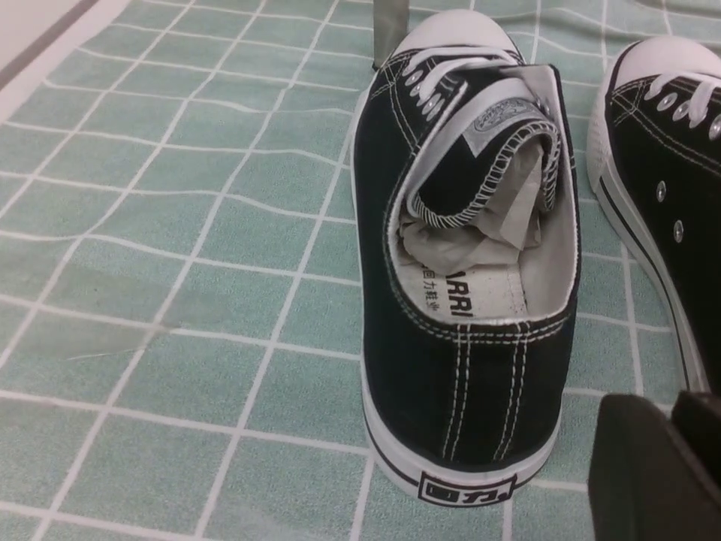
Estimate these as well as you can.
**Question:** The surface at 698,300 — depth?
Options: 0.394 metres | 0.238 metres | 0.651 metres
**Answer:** 0.238 metres

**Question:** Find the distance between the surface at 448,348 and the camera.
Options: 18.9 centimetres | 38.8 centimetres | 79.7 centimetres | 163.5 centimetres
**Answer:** 18.9 centimetres

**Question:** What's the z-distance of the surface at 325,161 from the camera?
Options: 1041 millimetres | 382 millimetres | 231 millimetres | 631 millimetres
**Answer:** 382 millimetres

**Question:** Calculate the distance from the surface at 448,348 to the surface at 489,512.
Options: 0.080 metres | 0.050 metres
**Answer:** 0.080 metres

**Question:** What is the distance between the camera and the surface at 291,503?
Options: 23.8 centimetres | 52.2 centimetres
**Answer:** 23.8 centimetres

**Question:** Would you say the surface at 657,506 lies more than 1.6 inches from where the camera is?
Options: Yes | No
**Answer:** Yes

